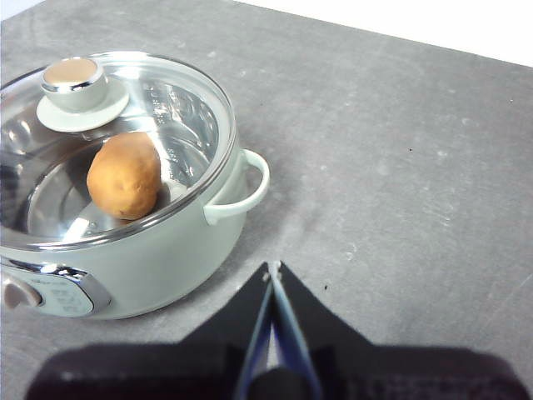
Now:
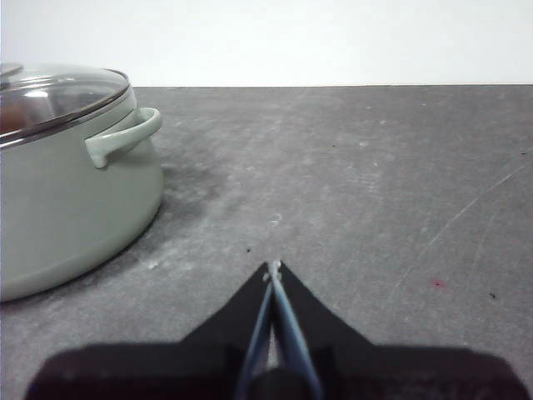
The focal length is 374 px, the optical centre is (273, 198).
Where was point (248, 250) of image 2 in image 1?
[326, 287]
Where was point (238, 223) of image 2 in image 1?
[315, 248]
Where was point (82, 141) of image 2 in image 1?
[202, 207]
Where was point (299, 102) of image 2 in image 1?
[375, 64]
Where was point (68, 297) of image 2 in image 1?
[170, 312]
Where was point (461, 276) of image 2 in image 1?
[515, 360]
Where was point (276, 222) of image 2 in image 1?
[351, 256]
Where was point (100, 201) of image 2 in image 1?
[207, 248]
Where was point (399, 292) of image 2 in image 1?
hidden
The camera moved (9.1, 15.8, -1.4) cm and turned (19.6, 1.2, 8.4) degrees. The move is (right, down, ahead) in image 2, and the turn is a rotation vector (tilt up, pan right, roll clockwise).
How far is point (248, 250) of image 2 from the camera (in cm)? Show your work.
Match in image 1: (326, 287)
Lens distortion: small
With the camera's turn undone = (326, 287) rotated by (-19.6, -1.2, -8.4) degrees = (350, 429)
Parallax in y = 429 - 250 = 179 px
Pixels from centre = 429 - 198 = 231 px
Depth = (focal length × move down - pixels from centre × move ahead) / parallax = (374 × 15.8 - 231 × (-1.4)) / 179 = (5909.2 - (-323.4)) / 179 = 6232.6 / 179 = 34.8 cm
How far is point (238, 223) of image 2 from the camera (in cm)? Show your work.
Match in image 1: (315, 248)
Lens distortion: small
With the camera's turn undone = (315, 248) rotated by (-19.6, -1.2, -8.4) degrees = (329, 382)
Parallax in y = 382 - 223 = 159 px
Pixels from centre = 382 - 198 = 184 px
Depth = (focal length × move down - pixels from centre × move ahead) / parallax = (374 × 15.8 - 184 × (-1.4)) / 159 = (5909.2 - (-257.6)) / 159 = 6166.8 / 159 = 38.8 cm
